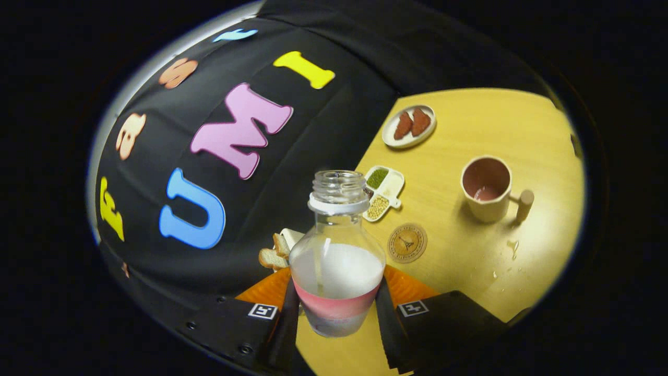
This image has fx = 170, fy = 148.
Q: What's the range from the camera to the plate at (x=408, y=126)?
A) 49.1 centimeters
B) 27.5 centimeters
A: A
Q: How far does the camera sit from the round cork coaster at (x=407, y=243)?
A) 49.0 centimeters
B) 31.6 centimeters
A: B
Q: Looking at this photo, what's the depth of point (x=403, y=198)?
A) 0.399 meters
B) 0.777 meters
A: A
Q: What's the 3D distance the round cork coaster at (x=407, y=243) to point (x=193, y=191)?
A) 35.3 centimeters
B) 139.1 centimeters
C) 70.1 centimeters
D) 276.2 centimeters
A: C
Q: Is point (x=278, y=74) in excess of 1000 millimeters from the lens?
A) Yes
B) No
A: B
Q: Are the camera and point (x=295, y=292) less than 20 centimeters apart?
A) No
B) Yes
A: B
